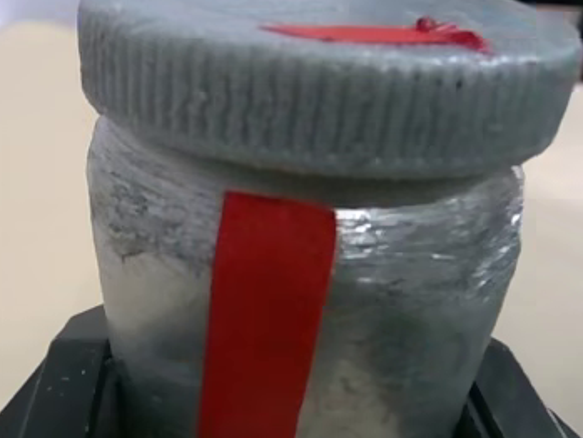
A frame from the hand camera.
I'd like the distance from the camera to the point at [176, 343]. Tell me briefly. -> Close to 6.0 centimetres.
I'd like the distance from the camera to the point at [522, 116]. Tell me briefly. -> Close to 5.8 centimetres.
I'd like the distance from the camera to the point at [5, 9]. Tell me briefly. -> Close to 79.5 centimetres.
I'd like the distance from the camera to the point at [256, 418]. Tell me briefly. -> Close to 6.0 centimetres.
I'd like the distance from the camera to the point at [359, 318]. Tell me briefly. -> Close to 5.7 centimetres.
